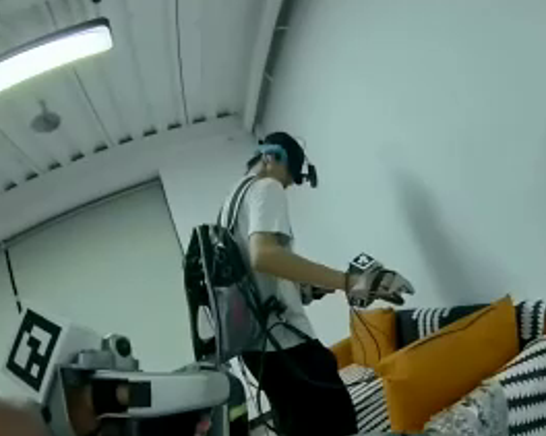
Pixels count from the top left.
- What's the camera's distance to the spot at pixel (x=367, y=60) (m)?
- 1.46 m.
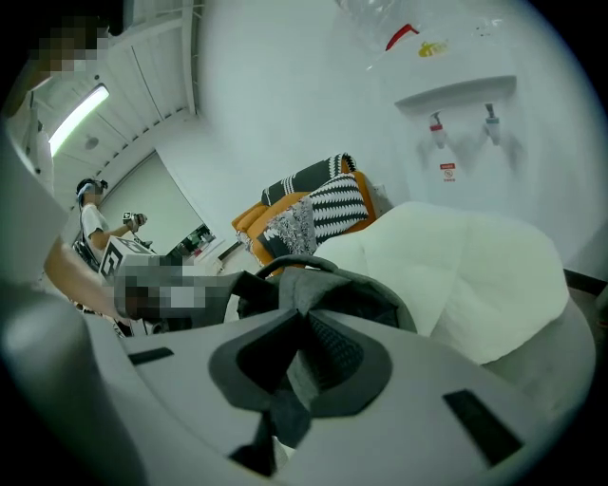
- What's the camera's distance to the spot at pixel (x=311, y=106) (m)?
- 0.65 m.
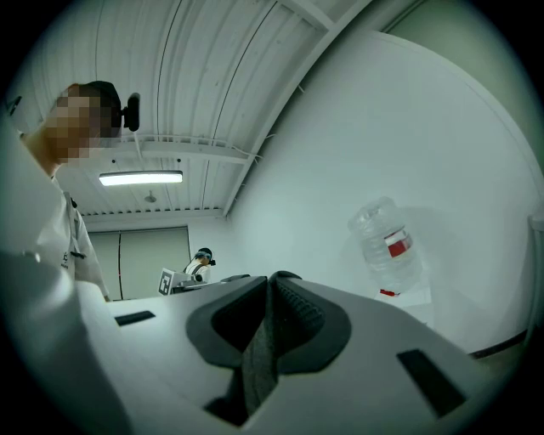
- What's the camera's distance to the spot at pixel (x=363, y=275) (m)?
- 0.76 m.
